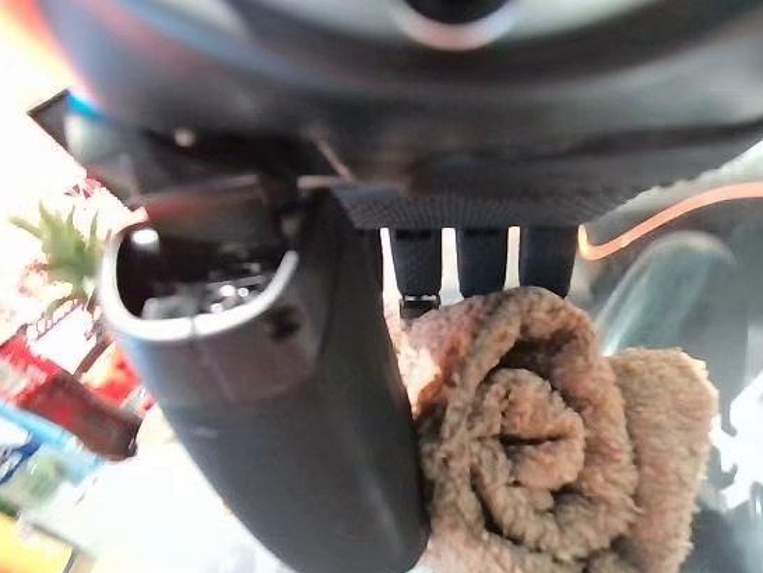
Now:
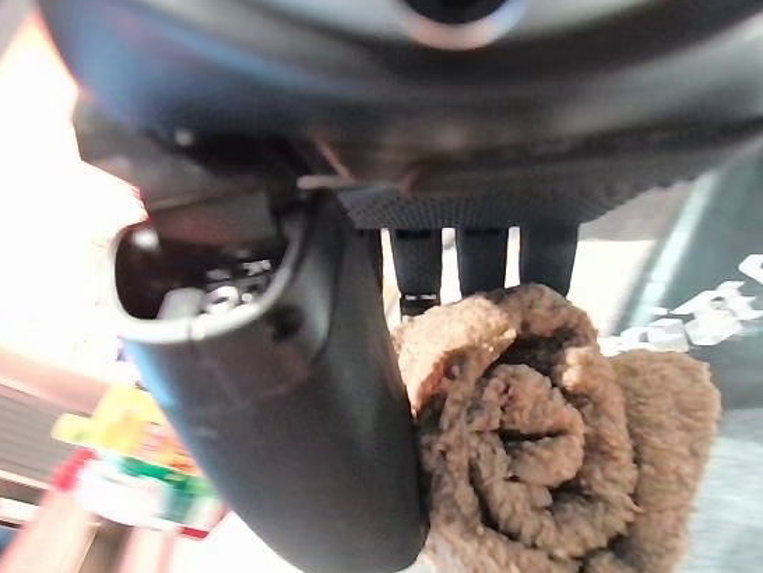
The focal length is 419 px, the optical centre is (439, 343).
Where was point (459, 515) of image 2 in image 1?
moved
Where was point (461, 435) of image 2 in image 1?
moved
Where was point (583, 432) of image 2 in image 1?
moved
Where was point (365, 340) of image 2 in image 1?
on the gripper
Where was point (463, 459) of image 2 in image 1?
moved
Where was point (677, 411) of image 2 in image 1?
moved
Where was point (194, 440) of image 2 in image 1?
on the gripper
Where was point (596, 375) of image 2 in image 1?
moved
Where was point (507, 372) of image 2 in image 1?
moved
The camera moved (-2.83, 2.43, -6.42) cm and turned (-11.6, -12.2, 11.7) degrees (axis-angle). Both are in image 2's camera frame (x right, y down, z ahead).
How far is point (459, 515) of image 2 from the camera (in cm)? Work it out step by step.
Match in image 1: it moved, so can't triangulate
Depth by eye ~ 7.4 cm
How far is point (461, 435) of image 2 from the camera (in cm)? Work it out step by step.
Match in image 1: it moved, so can't triangulate
Depth by eye ~ 7.3 cm
